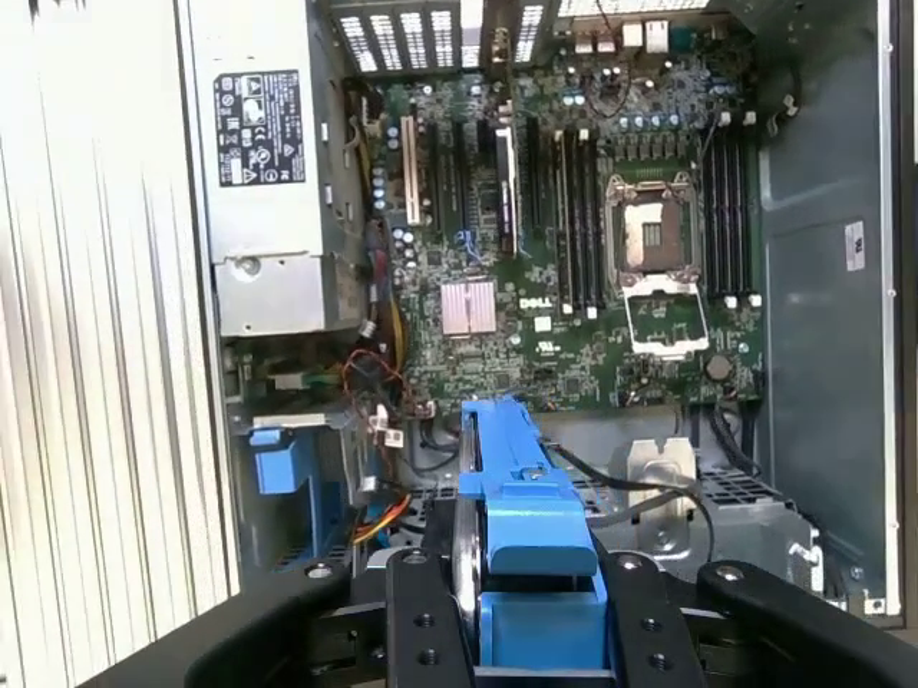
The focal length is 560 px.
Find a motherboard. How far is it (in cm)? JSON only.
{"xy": [568, 201], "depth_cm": 46.4}
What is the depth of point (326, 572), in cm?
9.8
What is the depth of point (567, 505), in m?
0.10
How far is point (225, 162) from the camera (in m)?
0.32
